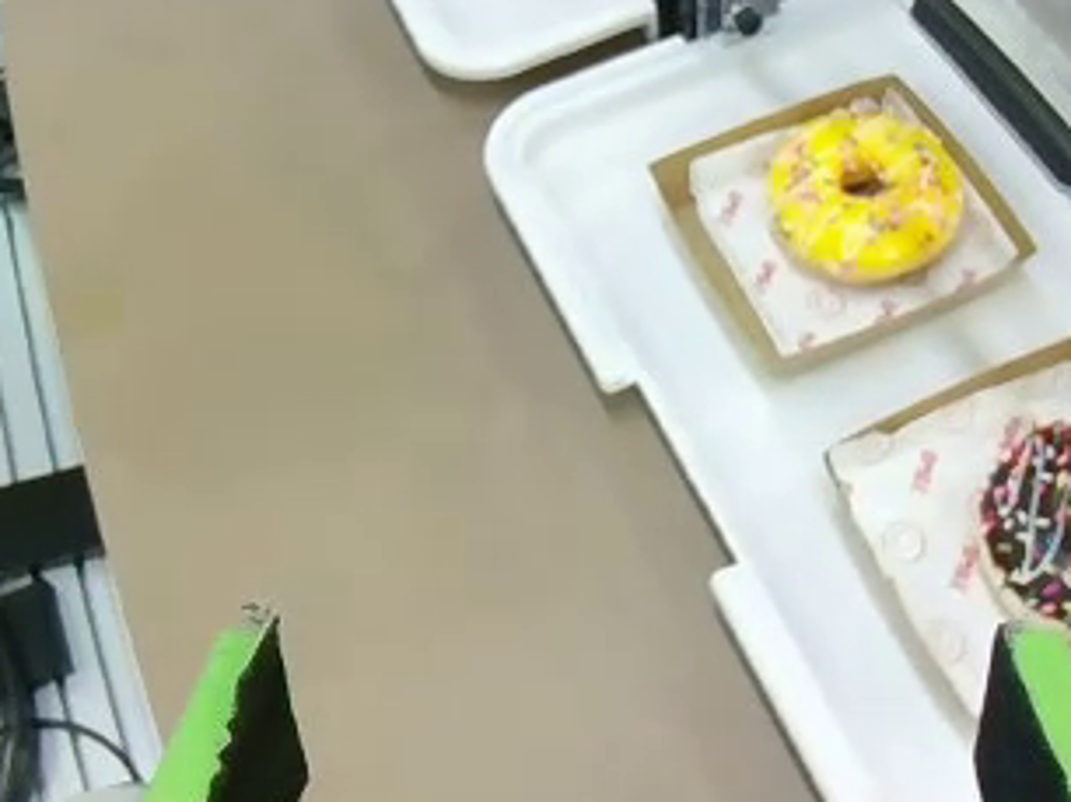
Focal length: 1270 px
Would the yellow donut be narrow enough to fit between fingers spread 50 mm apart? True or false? false
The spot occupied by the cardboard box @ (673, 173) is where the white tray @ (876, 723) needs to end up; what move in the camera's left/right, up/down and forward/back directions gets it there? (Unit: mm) left 72 / up 231 / forward 141
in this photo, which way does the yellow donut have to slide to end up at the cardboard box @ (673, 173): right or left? left
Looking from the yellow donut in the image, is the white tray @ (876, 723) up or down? down
